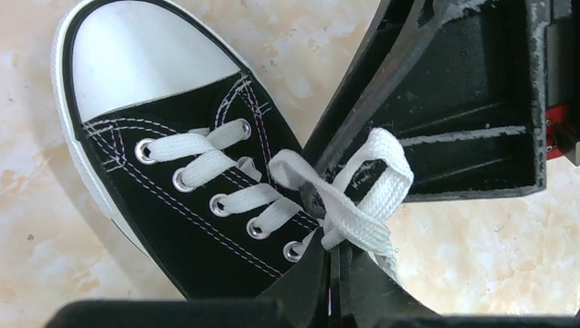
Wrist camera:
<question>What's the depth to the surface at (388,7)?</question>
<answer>It's roughly 13.2 cm from the lens.</answer>
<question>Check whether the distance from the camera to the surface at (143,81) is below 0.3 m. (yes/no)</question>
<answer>yes</answer>
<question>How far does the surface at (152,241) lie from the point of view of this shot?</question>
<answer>Approximately 16.1 cm.</answer>
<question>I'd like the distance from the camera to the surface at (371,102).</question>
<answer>Its depth is about 12.0 cm.</answer>
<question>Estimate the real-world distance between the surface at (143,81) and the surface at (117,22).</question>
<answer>Close to 2.6 cm.</answer>
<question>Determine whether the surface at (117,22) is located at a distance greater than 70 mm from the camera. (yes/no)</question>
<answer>yes</answer>
